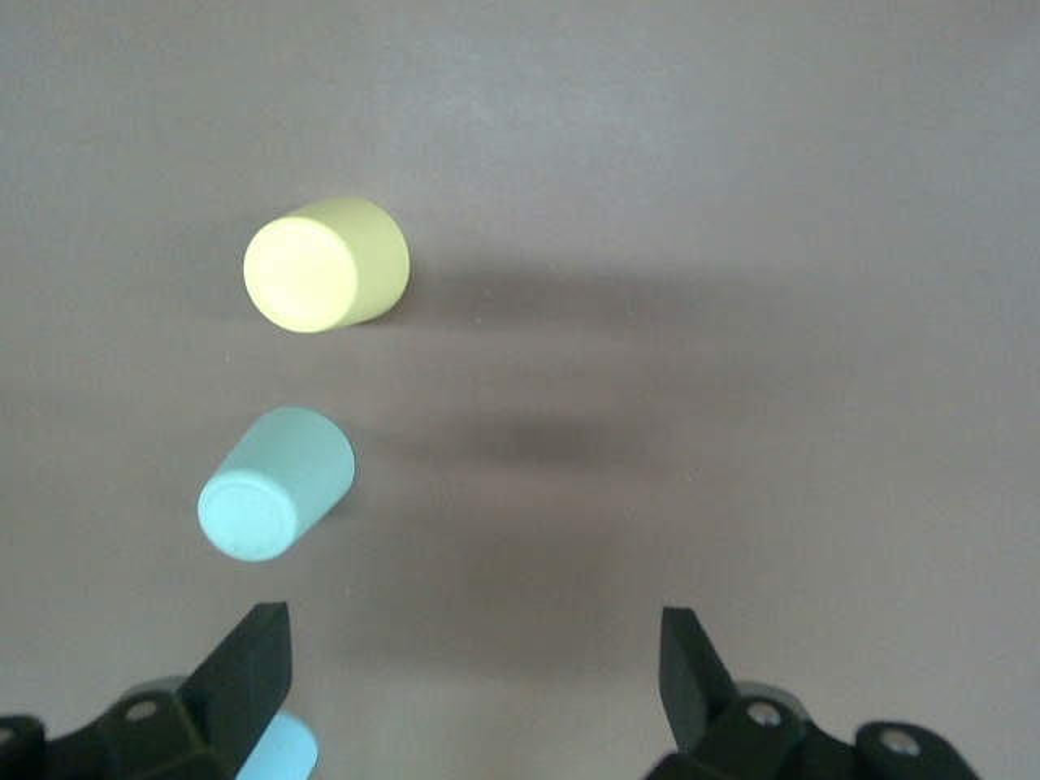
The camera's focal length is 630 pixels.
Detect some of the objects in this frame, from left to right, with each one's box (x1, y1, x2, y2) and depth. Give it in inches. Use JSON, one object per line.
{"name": "light blue cup", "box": [198, 406, 356, 562], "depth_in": 14.2}
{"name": "yellow cup", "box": [244, 197, 410, 333], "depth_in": 11.9}

